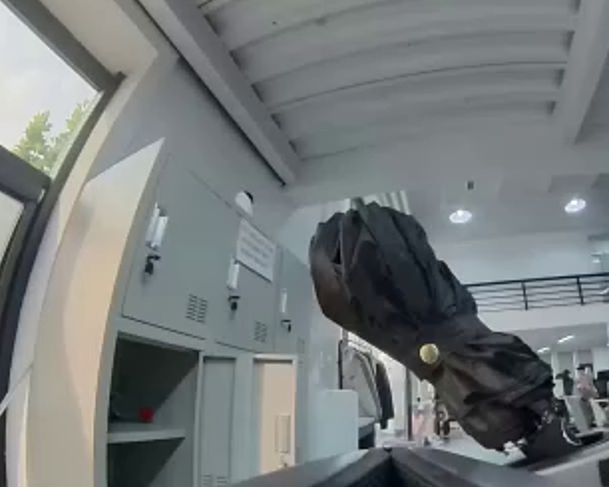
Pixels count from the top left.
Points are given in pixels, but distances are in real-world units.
Query: I want to know how far point column 369, row 245 is from point column 321, row 408.
Result: 1.39 metres.
Query: What is the range offset of point column 484, row 50 behind point column 285, row 372?
Result: 0.62 metres.
Query: Which one is closer up, point column 506, row 140 or point column 321, row 408?
Result: Point column 321, row 408.
